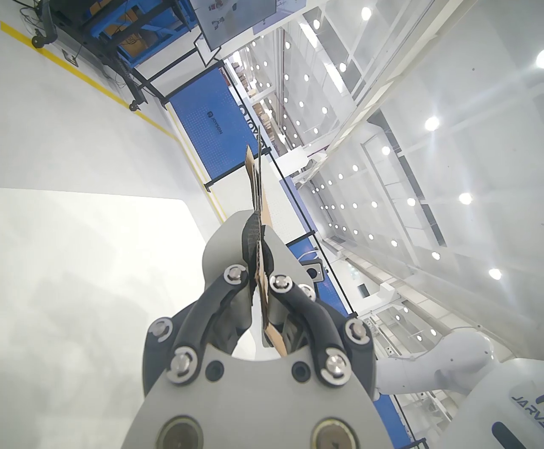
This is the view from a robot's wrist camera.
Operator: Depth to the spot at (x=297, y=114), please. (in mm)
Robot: 6340 mm
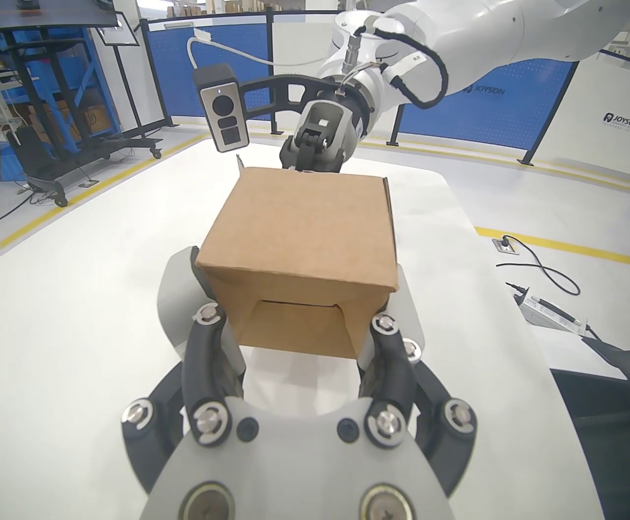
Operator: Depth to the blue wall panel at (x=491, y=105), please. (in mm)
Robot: 2231 mm
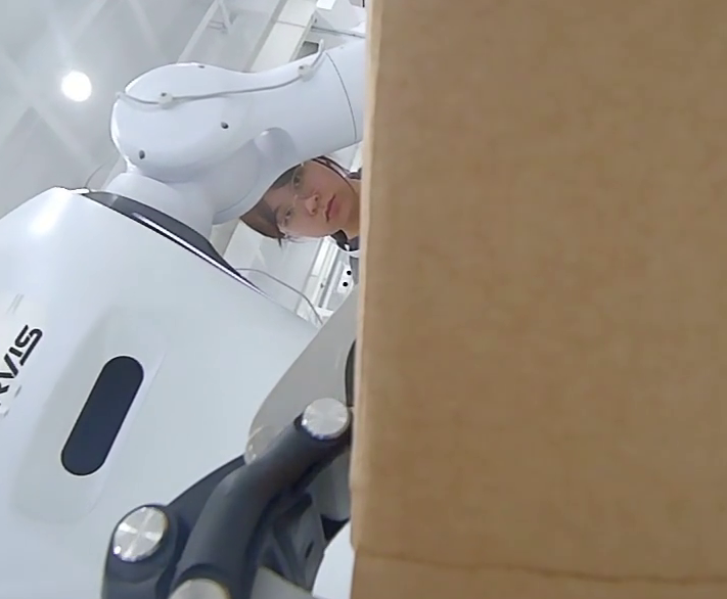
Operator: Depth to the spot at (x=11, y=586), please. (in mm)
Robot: 285 mm
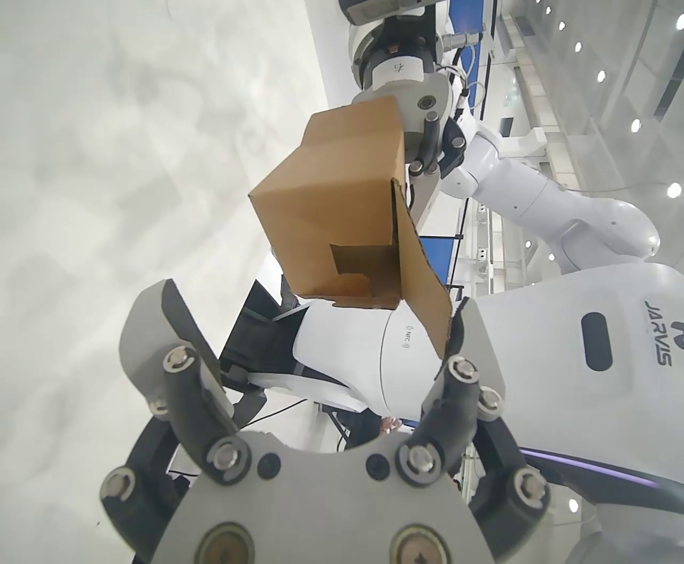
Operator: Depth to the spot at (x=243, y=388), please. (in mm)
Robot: 803 mm
